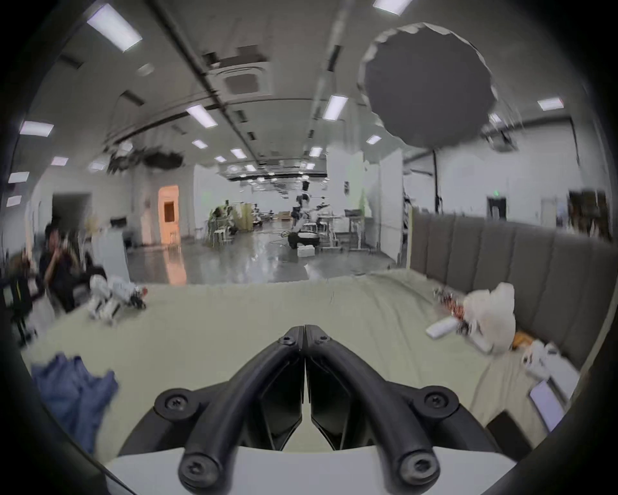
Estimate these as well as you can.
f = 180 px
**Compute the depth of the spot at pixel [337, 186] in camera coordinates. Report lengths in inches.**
218.9 in

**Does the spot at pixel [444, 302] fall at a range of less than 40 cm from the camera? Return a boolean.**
false

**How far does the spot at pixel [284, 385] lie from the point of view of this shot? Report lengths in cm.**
6.9 cm

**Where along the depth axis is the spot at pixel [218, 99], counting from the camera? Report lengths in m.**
2.937 m

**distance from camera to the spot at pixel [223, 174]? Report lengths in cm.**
617.0 cm

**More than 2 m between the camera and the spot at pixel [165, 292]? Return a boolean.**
false

